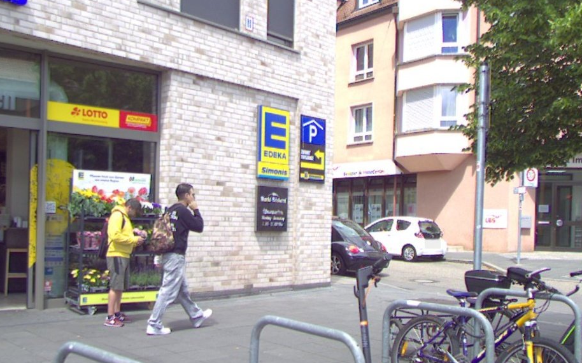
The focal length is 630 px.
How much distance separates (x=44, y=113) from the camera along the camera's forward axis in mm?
8796

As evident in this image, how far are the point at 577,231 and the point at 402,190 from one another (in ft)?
22.4

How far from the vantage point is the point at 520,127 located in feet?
24.2

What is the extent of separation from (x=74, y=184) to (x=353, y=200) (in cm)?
2194

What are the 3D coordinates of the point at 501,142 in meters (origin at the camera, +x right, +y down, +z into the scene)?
(2.28, -0.41, 7.27)

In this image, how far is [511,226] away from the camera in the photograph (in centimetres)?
2356

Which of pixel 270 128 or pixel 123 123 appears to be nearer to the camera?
pixel 123 123

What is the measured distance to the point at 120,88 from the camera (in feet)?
38.8

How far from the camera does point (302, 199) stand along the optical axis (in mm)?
12392

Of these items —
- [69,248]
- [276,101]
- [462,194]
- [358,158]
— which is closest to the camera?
[69,248]

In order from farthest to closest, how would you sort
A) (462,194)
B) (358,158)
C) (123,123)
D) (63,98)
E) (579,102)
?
1. (358,158)
2. (462,194)
3. (63,98)
4. (123,123)
5. (579,102)

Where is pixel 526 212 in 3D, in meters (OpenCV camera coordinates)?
(8.24, 1.10, 23.40)

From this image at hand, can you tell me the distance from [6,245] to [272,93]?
536cm

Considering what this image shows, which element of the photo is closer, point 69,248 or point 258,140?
point 69,248

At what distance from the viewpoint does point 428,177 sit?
26493mm

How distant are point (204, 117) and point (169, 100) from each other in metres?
0.73

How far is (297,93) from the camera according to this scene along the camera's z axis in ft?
40.2

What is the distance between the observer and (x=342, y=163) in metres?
29.5

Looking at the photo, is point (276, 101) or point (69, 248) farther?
point (276, 101)

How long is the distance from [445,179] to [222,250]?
16.7 m

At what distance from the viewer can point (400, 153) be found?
2610 cm

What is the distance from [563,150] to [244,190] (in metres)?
5.41

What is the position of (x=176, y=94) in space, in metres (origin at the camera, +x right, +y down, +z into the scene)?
(-1.85, -1.34, 10.05)
